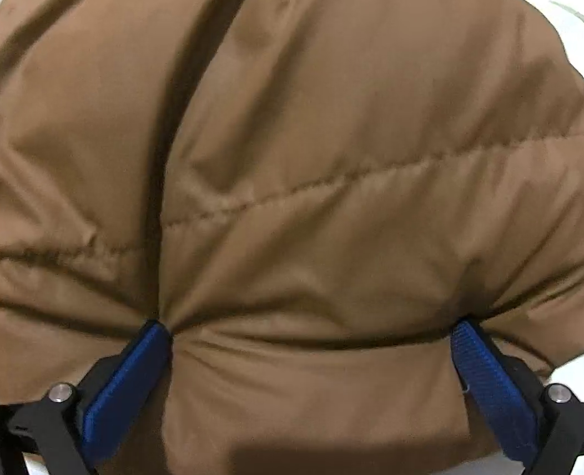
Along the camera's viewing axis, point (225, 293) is 0.104 meters out.
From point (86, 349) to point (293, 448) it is 0.081 meters.
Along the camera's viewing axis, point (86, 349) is 0.105 meters out.
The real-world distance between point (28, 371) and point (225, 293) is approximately 0.091 meters.
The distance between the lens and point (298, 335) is 0.105 meters.
